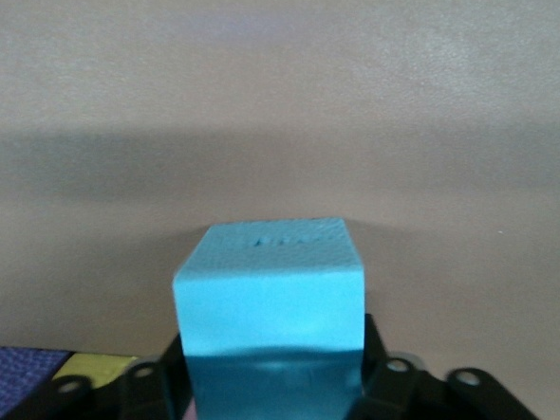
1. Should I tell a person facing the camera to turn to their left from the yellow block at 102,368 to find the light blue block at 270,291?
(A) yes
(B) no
A
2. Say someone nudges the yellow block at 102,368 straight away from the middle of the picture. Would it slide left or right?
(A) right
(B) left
B
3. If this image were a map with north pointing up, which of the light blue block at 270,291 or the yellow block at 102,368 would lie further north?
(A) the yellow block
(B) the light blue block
B
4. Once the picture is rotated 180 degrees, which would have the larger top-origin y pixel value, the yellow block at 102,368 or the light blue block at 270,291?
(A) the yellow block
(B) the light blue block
B
